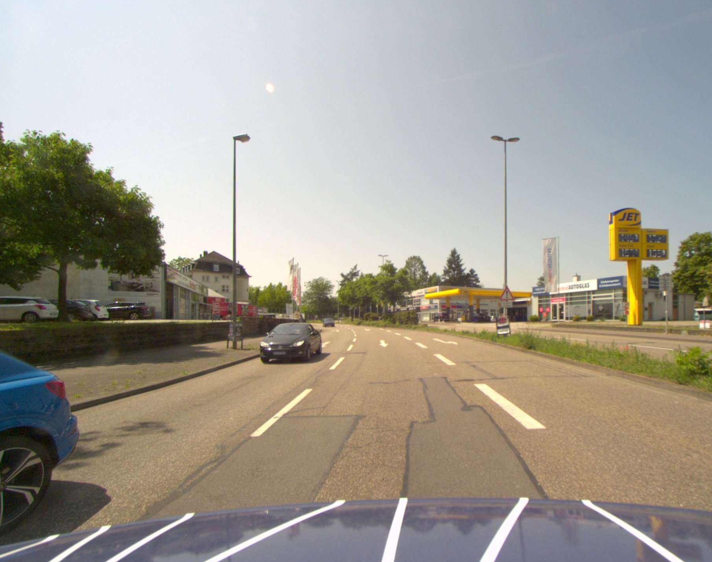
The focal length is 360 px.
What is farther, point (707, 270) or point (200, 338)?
point (707, 270)

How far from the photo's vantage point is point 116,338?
15.6 m

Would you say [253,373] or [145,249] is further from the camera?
[145,249]

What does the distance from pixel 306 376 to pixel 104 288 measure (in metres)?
33.3

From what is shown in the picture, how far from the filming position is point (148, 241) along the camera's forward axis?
1657cm

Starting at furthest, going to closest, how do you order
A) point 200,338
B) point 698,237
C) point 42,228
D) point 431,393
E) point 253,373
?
point 698,237 > point 200,338 > point 42,228 > point 253,373 > point 431,393

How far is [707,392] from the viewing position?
534cm

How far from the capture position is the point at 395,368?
1088 centimetres

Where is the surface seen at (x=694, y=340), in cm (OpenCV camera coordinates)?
(1627, 277, 1481)

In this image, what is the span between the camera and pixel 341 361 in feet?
42.9

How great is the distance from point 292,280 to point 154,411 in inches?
1382

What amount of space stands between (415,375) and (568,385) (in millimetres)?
3828

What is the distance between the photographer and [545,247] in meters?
30.5

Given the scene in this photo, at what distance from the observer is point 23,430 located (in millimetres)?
3103

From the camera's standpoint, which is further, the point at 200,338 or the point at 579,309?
the point at 579,309

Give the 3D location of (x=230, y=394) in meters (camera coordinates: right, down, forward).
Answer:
(-2.76, 2.58, 8.26)

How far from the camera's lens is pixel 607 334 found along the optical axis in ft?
66.5

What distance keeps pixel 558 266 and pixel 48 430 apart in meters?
33.9

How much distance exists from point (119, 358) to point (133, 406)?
880 cm

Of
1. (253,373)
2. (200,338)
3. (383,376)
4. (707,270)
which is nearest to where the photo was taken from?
(383,376)

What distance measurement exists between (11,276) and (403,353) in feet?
87.2

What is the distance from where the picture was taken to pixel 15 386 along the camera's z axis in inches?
130

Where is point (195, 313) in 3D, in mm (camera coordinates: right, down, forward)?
(-22373, 4944, 54264)
